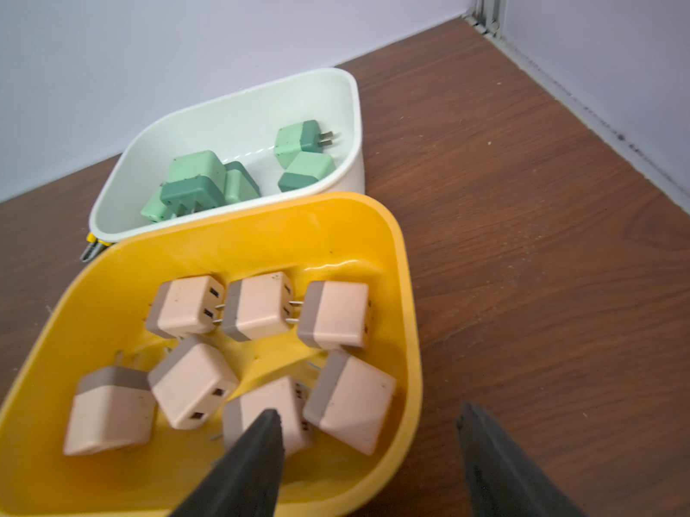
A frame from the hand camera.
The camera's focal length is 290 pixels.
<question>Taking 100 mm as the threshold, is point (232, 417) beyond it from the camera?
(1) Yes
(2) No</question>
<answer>(1)</answer>
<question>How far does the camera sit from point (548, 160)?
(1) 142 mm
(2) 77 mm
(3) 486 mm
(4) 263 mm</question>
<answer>(4)</answer>
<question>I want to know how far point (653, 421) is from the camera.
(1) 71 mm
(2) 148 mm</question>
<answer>(2)</answer>
